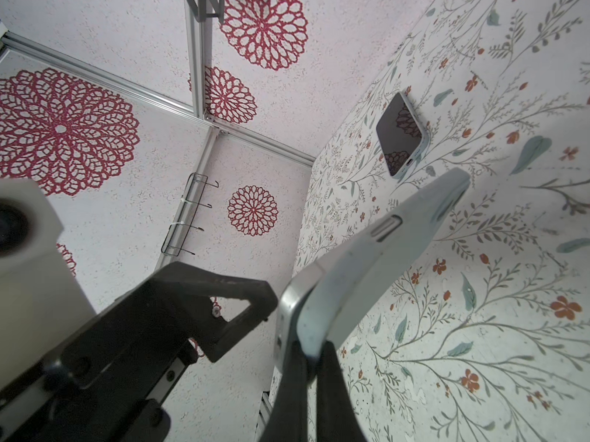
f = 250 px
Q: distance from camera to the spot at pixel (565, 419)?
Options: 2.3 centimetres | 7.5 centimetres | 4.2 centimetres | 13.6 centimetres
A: 13.6 centimetres
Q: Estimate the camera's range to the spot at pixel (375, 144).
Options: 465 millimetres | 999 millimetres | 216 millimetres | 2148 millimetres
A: 465 millimetres
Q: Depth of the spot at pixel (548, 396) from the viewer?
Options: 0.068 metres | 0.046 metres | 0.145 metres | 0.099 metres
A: 0.145 metres
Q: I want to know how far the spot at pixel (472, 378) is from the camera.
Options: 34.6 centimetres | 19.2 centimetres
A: 19.2 centimetres
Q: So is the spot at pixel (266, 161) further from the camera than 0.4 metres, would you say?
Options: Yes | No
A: Yes
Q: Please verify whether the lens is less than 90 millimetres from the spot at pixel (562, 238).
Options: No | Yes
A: No
